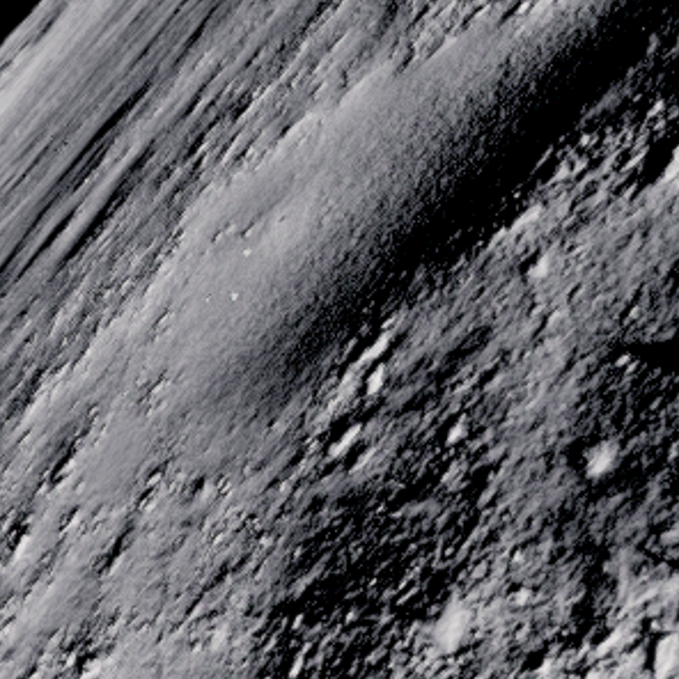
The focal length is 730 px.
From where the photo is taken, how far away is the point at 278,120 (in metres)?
2.85

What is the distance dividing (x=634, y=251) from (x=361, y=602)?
26.2 inches

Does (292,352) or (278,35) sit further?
(278,35)

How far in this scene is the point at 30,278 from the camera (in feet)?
15.1

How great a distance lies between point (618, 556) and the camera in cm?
89

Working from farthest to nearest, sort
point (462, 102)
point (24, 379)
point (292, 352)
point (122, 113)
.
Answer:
point (122, 113), point (24, 379), point (462, 102), point (292, 352)

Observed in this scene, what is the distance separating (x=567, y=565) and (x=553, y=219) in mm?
677

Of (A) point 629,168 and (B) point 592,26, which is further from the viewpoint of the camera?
(B) point 592,26

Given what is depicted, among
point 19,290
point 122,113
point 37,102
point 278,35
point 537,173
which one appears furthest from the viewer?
point 37,102

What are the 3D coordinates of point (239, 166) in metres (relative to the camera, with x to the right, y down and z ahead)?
(-0.38, -0.60, 2.82)

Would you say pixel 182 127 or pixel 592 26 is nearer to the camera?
pixel 592 26

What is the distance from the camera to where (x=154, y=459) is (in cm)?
182

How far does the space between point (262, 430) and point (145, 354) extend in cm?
88

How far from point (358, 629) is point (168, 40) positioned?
7613mm

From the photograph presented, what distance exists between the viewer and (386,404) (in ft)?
4.44

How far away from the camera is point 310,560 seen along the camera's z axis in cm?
121

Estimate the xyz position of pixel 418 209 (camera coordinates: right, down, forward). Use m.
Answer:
(0.16, -0.26, 1.73)

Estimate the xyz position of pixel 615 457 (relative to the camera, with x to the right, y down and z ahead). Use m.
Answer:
(0.35, 0.16, 0.98)

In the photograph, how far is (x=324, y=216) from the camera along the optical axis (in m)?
2.04

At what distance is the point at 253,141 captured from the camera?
2.92m

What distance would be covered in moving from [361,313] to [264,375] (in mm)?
276

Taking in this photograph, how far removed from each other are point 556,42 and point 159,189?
220 cm

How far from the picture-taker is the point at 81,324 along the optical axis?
3015 mm
